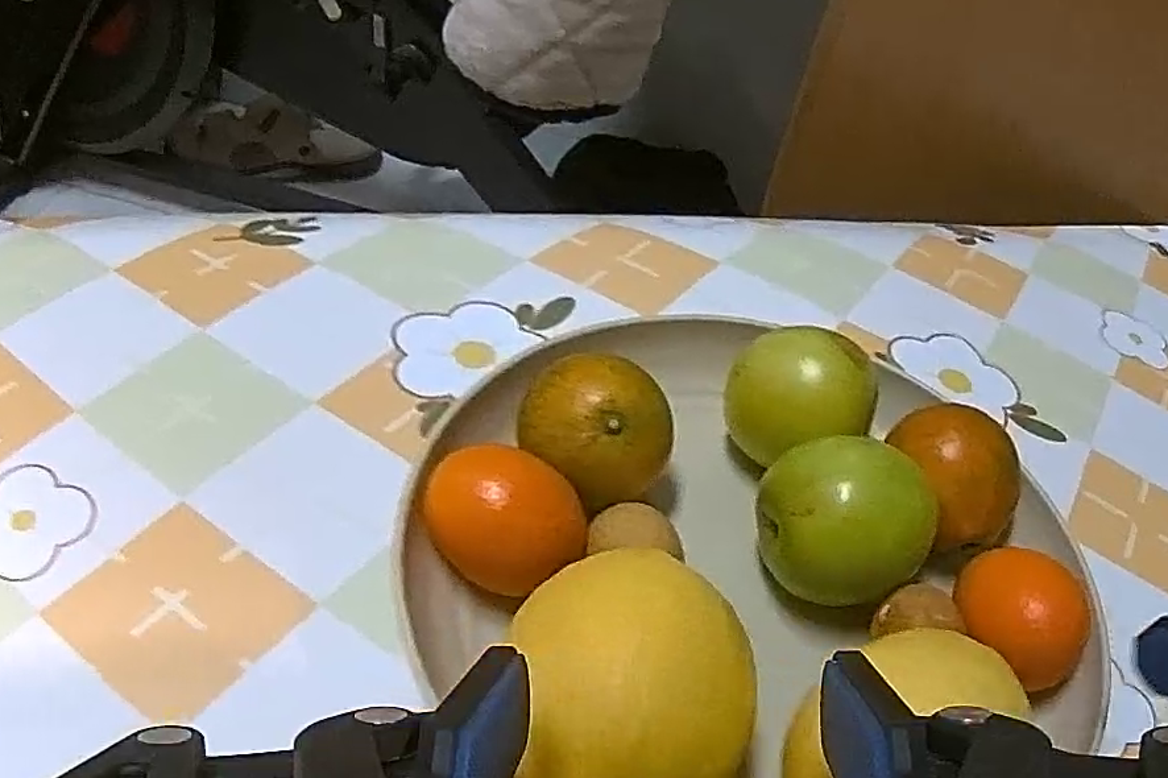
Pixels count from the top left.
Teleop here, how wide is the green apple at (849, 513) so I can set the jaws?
4.7 centimetres.

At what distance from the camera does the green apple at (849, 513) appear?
24.6 centimetres.

